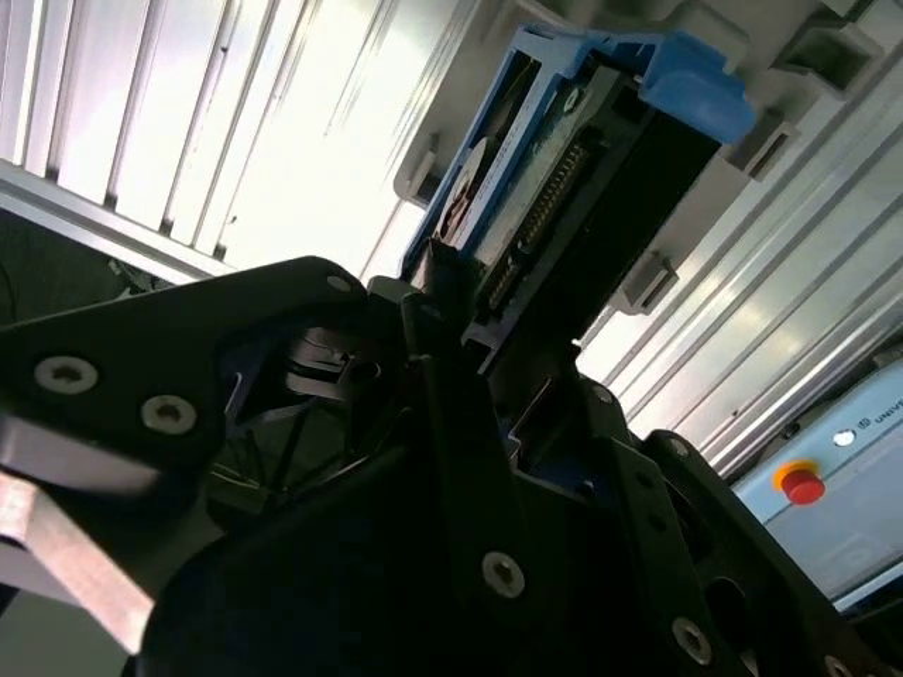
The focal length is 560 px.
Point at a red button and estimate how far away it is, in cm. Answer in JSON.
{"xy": [800, 485], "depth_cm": 44.6}
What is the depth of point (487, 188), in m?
0.165
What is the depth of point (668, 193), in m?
0.107
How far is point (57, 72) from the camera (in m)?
0.351
